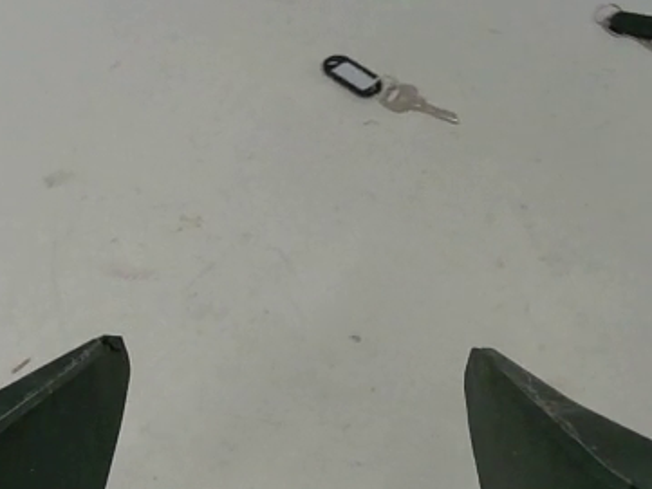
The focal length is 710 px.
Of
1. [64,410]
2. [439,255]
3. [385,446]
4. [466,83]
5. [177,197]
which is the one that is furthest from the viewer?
[466,83]

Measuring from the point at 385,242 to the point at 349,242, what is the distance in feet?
0.07

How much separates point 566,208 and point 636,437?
13.69 inches

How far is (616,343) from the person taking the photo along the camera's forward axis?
0.38 meters

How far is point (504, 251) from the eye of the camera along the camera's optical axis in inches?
16.15

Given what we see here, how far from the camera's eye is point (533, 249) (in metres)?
0.41

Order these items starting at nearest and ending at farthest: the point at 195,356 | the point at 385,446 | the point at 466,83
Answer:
1. the point at 385,446
2. the point at 195,356
3. the point at 466,83

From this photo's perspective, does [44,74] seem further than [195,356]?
Yes

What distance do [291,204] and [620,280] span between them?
0.19m

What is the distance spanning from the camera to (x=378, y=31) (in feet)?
1.69

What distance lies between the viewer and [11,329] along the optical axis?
399mm

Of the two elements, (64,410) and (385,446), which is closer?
(64,410)

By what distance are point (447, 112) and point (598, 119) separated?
96mm

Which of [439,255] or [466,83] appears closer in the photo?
[439,255]

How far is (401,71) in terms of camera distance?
1.612ft

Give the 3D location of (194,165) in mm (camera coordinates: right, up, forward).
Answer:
(-84, 50, 456)

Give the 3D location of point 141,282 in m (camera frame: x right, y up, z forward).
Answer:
(-0.107, -0.022, 0.412)

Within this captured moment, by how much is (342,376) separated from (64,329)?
6.30 inches

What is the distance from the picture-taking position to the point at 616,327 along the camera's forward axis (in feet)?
1.25

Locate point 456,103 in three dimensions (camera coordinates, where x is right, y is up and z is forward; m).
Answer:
(0.085, 0.092, 0.473)

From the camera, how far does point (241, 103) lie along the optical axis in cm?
48.4

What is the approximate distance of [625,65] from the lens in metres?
0.48

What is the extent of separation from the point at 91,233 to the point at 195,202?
66 mm
